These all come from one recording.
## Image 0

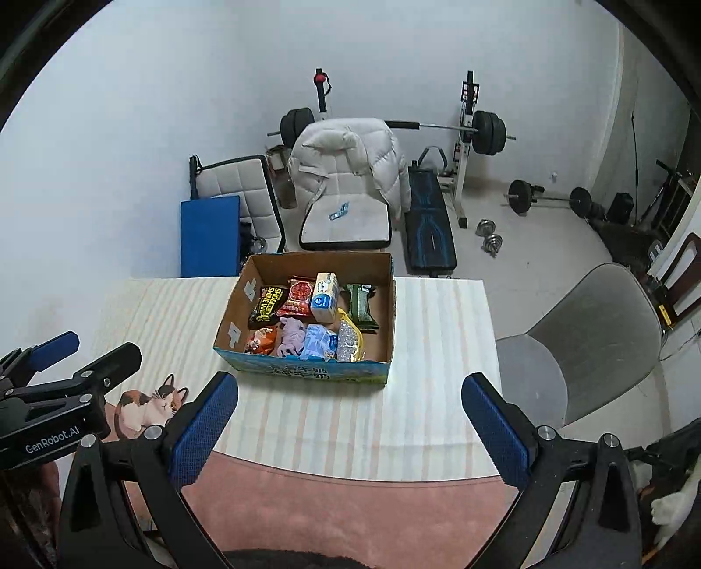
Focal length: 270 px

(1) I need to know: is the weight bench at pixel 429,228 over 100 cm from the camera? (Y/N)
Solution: Y
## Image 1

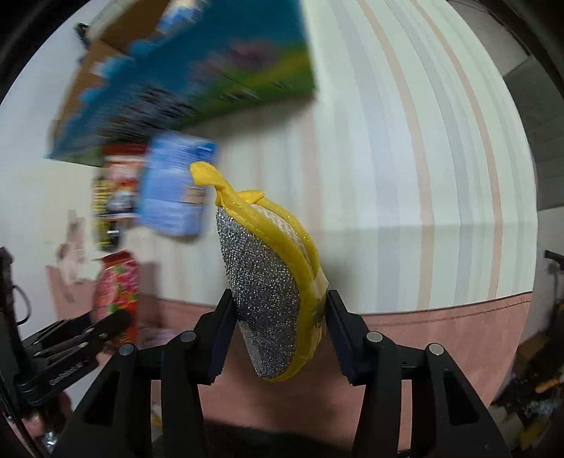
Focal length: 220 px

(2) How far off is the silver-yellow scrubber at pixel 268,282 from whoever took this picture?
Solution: 9.7 cm
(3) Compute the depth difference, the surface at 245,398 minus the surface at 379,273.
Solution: 5.2 cm
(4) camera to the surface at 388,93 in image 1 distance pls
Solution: 14.7 cm
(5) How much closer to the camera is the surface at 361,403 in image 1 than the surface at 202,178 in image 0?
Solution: 85.8 cm
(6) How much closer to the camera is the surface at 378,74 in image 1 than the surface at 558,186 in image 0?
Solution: 168.3 cm
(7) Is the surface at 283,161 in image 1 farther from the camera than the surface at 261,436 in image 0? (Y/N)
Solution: N
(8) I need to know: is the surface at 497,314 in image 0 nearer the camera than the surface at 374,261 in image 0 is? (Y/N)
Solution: N
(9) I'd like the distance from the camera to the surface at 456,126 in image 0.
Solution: 139.5 cm
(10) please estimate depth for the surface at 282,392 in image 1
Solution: 20.3 cm
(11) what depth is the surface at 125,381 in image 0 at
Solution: 54.2 cm
